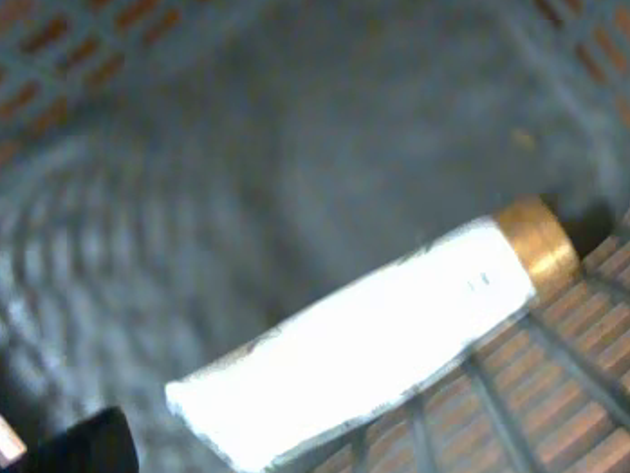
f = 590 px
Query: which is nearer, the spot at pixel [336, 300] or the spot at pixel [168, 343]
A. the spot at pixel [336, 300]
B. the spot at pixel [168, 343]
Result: A.
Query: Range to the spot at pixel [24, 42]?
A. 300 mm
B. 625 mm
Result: A.
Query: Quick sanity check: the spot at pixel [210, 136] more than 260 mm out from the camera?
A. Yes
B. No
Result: A.
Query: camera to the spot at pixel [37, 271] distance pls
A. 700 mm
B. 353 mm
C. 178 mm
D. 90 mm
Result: B.
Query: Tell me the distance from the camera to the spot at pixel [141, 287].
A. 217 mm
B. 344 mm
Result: B.
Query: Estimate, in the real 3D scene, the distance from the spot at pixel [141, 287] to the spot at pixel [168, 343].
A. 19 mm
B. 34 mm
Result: B.
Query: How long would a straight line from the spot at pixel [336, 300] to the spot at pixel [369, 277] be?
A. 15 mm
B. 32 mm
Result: B.
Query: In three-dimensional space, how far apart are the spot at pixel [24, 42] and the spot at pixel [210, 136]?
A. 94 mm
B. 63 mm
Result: A.
